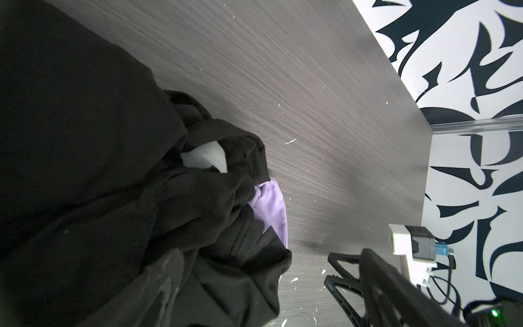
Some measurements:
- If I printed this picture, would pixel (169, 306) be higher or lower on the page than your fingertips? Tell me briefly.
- Pixel (169, 306) is lower in the picture.
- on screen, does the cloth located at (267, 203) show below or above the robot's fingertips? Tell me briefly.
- In the image, the cloth located at (267, 203) is above the robot's fingertips.
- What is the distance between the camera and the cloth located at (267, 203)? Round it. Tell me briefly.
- It's 24 cm away.
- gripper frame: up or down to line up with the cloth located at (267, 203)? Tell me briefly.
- Shift down.
